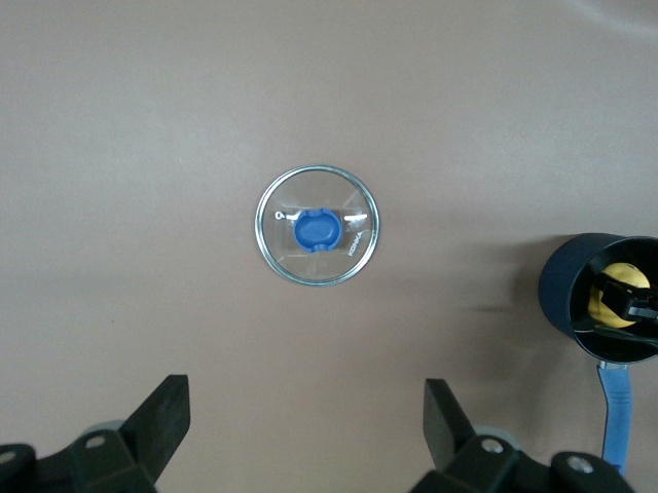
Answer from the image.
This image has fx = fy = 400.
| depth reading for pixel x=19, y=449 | 9.9 cm |
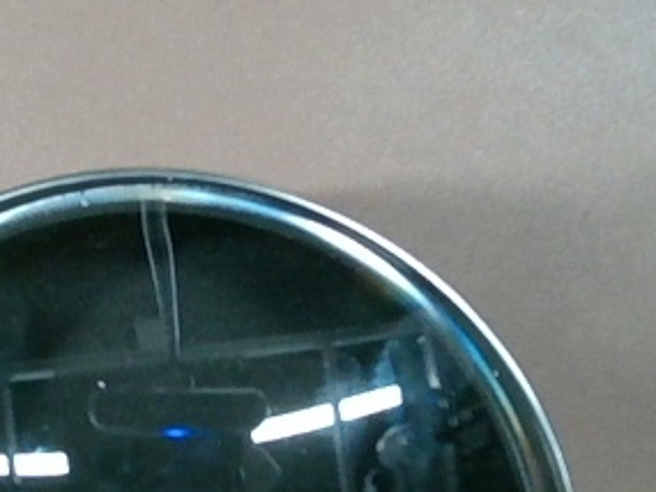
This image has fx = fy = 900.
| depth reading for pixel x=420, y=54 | 25.7 cm |
